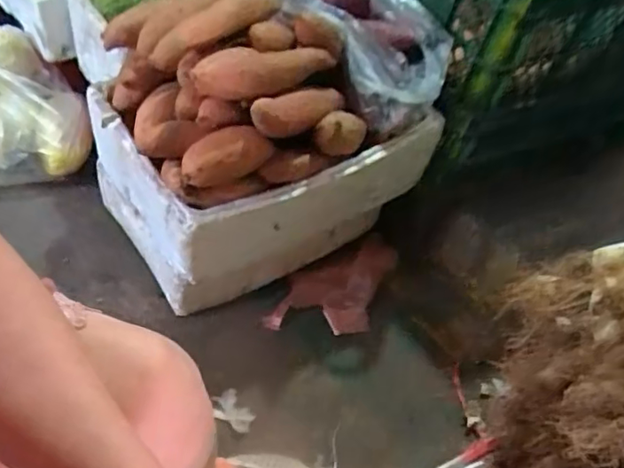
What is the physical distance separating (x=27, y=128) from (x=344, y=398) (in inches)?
28.18

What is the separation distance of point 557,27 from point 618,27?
0.119 meters

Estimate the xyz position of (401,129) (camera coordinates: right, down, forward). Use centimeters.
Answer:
(12.1, -14.4, 87.1)

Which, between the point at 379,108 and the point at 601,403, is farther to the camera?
the point at 379,108

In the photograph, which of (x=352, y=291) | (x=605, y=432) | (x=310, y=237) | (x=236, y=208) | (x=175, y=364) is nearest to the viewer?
(x=175, y=364)

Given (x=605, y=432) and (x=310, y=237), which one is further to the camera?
(x=310, y=237)

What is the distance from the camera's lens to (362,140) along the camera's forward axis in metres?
0.842

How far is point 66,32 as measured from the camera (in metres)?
1.032

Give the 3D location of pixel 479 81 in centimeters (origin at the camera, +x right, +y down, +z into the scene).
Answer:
(23.9, -22.1, 93.7)

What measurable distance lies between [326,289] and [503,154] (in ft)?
1.217

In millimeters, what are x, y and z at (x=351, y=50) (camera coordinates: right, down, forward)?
(47, -248, 838)

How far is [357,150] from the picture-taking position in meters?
0.842

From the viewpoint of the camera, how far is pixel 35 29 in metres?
1.070

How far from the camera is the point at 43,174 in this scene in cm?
100.5

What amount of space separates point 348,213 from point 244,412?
35.1 centimetres

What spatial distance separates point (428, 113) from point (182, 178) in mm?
409

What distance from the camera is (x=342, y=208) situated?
902mm

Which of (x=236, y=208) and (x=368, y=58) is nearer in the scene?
(x=236, y=208)

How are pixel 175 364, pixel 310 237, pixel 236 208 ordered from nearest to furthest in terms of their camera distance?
pixel 175 364 < pixel 236 208 < pixel 310 237

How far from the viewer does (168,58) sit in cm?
71.9

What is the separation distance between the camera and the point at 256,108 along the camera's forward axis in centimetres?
68.9

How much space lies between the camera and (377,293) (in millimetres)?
1074

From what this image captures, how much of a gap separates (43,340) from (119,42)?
2.169ft
